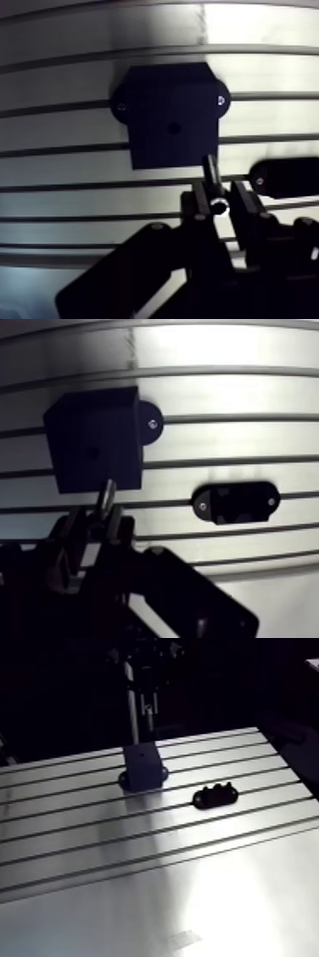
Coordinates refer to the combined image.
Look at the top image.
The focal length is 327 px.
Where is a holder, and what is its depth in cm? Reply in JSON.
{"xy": [287, 176], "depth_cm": 35.1}
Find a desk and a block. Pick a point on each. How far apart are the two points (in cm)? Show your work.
Desk: pixel (14, 161), depth ≈ 35.8 cm
Block: pixel (171, 114), depth ≈ 25.6 cm
Gap across the image ≈ 18.4 cm
Depth gap = 35.8 - 25.6 = 10.2 cm
Straight-line distance = √(gap across the image² + depth gap²) = √(18.4² + 10.2²) = 21.0 cm
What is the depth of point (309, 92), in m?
0.324
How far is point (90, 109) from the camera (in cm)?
32.7
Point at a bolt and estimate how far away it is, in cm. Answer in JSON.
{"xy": [211, 174], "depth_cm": 18.8}
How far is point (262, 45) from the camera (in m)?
0.297
